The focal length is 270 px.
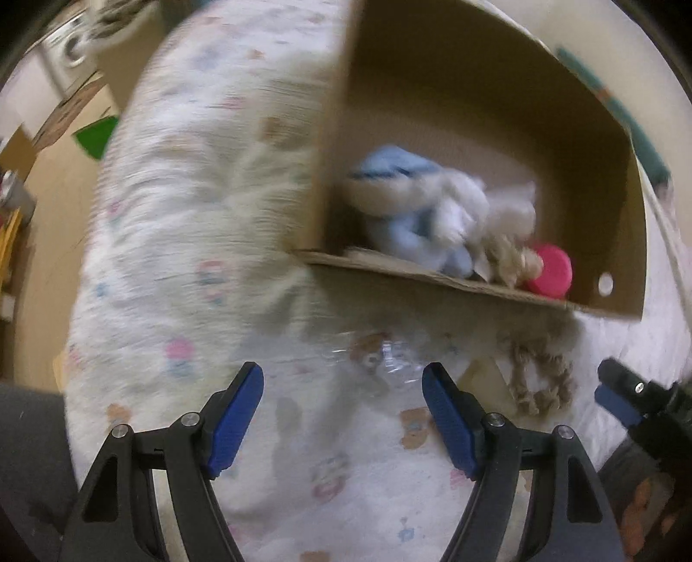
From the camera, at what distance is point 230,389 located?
89 millimetres

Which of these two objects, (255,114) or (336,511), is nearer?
(336,511)

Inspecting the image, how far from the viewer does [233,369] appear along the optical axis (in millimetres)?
131

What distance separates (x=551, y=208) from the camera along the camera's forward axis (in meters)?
0.199

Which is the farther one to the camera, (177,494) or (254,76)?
(254,76)

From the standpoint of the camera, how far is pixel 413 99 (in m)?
0.172

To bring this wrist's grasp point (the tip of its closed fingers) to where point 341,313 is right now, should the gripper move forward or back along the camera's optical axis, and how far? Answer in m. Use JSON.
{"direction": "forward", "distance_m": 0.019}

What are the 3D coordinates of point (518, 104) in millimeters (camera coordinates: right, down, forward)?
(160, -172, 156)

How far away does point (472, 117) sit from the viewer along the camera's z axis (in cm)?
18.0

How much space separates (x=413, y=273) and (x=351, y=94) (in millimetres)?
173

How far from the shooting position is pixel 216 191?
6.70 inches

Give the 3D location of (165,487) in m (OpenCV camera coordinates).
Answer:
(-0.106, 0.116, 0.101)

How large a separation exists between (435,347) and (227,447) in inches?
5.22

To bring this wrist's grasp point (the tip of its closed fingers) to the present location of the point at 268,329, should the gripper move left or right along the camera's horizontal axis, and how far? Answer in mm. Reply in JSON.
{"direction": "left", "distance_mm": 39}

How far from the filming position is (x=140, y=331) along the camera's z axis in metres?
0.126

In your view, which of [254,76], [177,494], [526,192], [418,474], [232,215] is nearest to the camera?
[177,494]

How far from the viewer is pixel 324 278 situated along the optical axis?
0.153 m

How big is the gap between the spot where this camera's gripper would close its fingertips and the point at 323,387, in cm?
2.0

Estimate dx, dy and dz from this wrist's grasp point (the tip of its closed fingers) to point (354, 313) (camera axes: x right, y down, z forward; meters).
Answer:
(0.007, -0.024, 0.021)

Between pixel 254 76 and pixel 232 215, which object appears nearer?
pixel 232 215

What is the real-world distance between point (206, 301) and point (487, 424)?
14.4cm

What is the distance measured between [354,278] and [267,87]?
20.5cm

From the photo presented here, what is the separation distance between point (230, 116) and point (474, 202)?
20.0 centimetres

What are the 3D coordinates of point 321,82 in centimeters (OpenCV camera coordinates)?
(-2.2, -21.6, 20.8)

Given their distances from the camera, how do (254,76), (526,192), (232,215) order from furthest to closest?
(254,76)
(232,215)
(526,192)

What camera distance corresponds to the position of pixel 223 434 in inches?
2.72

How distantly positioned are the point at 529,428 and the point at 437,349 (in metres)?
0.113
